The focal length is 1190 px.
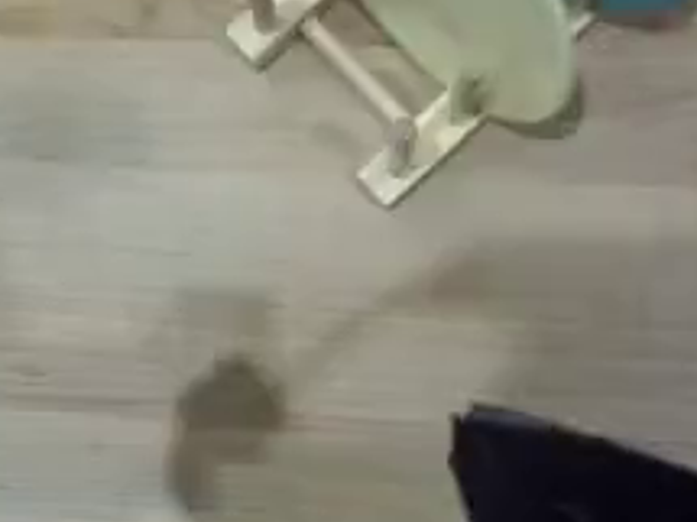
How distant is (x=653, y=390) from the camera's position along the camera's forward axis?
16.61 inches

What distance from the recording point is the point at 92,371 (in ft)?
1.384

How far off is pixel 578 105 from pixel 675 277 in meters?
0.068

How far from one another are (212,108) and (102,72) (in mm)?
43

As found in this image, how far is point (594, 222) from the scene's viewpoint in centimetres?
42.6

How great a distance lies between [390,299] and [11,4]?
0.176m

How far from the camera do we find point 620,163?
428 millimetres

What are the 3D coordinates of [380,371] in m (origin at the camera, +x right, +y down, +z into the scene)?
(0.011, 0.039, 0.422)

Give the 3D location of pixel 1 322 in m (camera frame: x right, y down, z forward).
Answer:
(-0.127, 0.022, 0.423)

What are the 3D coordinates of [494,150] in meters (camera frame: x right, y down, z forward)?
(0.049, -0.038, 0.428)

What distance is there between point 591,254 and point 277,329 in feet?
0.364

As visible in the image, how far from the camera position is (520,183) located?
1.402ft

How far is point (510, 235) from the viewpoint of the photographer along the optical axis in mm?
426

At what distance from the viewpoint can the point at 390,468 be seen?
1.376 ft

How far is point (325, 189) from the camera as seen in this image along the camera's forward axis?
42.7cm

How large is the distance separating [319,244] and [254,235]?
0.92 inches

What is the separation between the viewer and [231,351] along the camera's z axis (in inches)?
16.64
